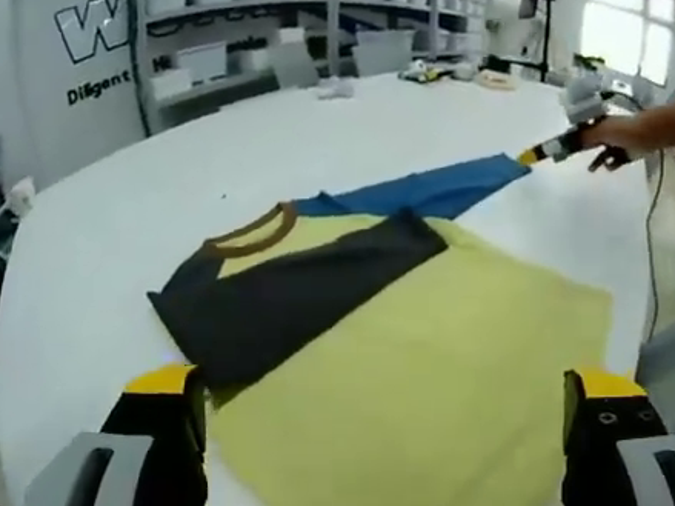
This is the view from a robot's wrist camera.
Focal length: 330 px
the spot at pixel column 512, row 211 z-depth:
0.422 m
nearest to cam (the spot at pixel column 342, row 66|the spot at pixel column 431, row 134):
the spot at pixel column 431, row 134
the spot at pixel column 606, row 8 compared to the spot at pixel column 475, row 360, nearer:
the spot at pixel column 475, row 360
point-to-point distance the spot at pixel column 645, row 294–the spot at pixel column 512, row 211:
0.230 m
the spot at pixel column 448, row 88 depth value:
1.117 m
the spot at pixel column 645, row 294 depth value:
0.264 m
